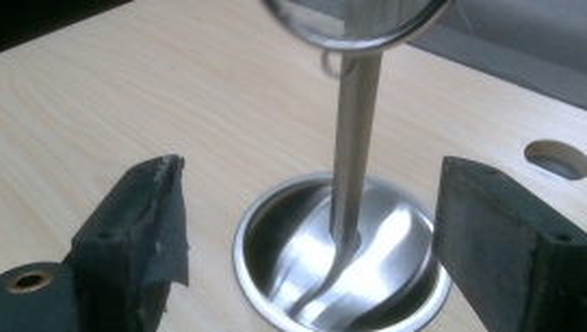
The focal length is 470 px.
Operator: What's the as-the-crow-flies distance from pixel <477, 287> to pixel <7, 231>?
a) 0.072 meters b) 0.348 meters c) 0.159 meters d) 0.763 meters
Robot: b
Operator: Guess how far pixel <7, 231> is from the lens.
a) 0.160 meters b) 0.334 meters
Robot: b
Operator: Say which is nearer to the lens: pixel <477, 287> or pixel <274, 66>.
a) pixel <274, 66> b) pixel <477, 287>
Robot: b
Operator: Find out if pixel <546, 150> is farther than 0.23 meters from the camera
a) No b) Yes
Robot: b
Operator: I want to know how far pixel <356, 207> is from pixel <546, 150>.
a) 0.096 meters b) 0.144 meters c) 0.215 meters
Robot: c
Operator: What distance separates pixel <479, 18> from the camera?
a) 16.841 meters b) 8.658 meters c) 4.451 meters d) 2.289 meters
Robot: d
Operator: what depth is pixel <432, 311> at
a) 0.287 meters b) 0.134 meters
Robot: a
